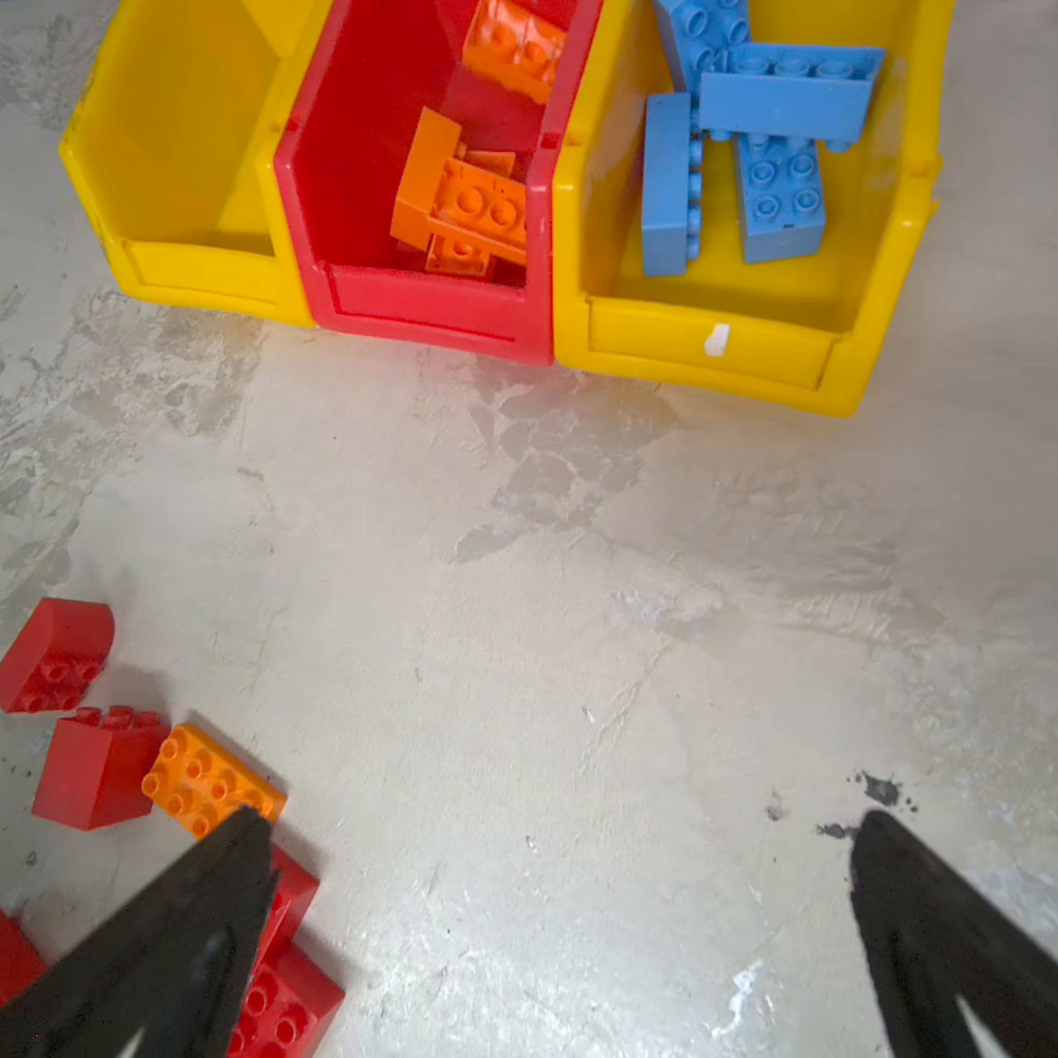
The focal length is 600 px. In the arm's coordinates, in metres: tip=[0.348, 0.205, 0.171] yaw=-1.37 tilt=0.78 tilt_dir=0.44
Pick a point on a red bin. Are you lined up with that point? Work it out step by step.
Red bin: pixel (421, 298)
Going straight down, the gripper lands at: (641, 769)
Offset right in the image ~ -0.083 m
Offset up in the image ~ 0.182 m
Image right, in the arm's axes = (cos(yaw), sin(yaw)) = (cos(-1.37), sin(-1.37)) = (0.199, -0.980)
Image up, in the arm's axes = (-sin(yaw), cos(yaw)) = (0.980, 0.199)
Move = offset right * image right + offset up * image up = -0.083 * (0.199, -0.980) + 0.182 * (0.980, 0.199) = (0.162, 0.118) m
Goal = tip + move = (0.348, 0.205) + (0.162, 0.118) = (0.510, 0.323) m
Length of the move = sqrt(0.162**2 + 0.118**2) = 0.200 m
Lined up (within 0.02 m)? 0.200 >= 0.02, so no
